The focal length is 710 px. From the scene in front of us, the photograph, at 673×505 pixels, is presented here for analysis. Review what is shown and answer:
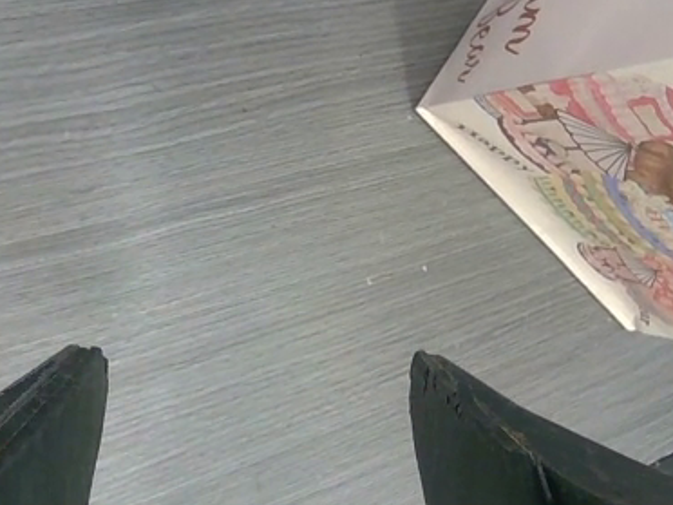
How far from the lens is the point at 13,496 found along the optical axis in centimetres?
9.1

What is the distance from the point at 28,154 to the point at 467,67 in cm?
20.6

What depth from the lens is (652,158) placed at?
29.6 centimetres

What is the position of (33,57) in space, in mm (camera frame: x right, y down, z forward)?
(-123, -79, 279)

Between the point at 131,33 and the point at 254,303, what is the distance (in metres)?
0.132

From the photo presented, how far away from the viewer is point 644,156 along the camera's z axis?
29.8 cm

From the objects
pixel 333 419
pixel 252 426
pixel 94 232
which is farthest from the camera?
pixel 333 419

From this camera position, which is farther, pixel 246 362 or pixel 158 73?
pixel 246 362

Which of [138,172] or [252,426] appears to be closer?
[138,172]

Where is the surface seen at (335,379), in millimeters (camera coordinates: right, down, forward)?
(-1, 64, 360)

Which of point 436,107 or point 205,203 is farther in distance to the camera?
point 436,107

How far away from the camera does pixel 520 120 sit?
0.326 metres

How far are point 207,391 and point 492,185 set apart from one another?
189mm

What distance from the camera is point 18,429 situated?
0.095 meters

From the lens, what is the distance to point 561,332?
435 millimetres

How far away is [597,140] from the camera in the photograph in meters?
0.309

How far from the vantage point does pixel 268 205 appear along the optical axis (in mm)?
335

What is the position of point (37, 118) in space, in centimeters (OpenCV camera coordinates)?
(-12.2, -5.5, 28.1)

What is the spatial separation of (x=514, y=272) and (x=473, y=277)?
30 millimetres

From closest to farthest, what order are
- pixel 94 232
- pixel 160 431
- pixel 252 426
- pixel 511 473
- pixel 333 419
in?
1. pixel 511 473
2. pixel 94 232
3. pixel 160 431
4. pixel 252 426
5. pixel 333 419

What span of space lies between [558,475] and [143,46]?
0.269 m

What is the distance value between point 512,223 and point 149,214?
20.7 cm

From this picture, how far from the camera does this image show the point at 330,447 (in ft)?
1.188
